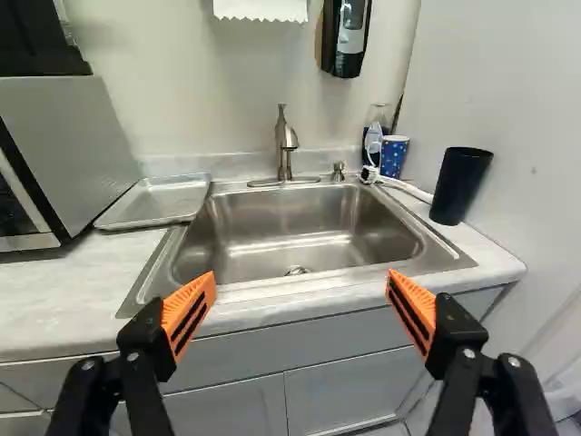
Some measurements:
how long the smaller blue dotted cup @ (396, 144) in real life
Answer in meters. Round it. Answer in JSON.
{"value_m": 0.13}

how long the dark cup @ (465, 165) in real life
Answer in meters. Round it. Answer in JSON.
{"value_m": 0.18}

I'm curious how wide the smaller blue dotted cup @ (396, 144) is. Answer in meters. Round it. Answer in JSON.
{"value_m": 0.08}

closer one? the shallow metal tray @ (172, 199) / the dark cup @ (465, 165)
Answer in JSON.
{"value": "dark cup"}

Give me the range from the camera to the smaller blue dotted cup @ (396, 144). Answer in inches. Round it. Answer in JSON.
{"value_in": 27}

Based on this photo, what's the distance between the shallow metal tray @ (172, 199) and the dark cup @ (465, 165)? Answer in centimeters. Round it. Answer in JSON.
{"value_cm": 78}

